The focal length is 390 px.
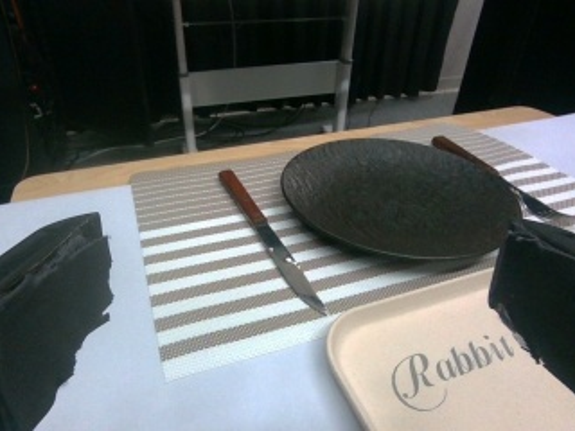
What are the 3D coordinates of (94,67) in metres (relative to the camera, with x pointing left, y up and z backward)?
(0.800, 0.613, -1.559)

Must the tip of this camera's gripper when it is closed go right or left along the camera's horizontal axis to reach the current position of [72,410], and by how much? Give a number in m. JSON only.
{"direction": "left", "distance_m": 0.117}

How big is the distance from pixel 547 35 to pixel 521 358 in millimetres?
1395

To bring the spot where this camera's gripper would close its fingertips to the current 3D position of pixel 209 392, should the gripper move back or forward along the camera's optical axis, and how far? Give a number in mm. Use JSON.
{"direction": "forward", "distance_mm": 99}

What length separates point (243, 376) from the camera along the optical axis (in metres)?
0.223

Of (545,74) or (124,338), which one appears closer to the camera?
(124,338)

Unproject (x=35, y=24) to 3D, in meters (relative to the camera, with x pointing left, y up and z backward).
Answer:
(1.053, 0.799, -1.551)

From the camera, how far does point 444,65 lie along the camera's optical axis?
2677 mm

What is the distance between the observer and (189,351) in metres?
0.235

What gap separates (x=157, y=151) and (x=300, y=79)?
764mm

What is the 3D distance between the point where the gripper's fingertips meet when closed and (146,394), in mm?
155

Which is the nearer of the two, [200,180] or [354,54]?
[200,180]

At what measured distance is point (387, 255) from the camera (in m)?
0.286

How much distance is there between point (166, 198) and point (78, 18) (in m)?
1.481

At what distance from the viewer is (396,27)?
2321 millimetres

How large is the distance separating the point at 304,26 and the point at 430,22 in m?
0.852

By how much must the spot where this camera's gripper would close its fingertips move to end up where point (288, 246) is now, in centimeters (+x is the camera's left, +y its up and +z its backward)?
(0.2, -1.8, -20.7)

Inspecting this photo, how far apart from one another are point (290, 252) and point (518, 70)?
4.677 feet

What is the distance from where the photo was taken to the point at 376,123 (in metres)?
2.274

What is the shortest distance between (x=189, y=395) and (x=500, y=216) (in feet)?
0.927

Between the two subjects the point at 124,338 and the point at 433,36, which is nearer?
the point at 124,338

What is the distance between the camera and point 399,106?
2509 millimetres

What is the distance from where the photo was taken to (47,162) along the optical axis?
4.460 ft

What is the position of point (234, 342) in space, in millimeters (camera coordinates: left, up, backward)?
(33, -79, -242)

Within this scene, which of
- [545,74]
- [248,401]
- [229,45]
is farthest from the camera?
[229,45]

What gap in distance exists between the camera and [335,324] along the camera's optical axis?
9.54 inches

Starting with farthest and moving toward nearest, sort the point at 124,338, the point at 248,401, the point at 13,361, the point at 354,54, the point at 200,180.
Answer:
the point at 354,54 → the point at 200,180 → the point at 124,338 → the point at 248,401 → the point at 13,361
